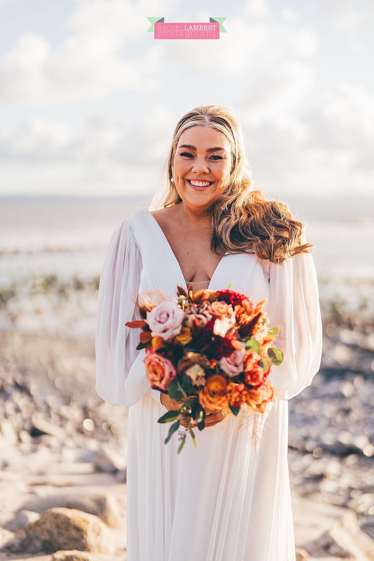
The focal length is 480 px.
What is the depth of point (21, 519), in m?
3.88
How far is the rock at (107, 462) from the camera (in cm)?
499.2
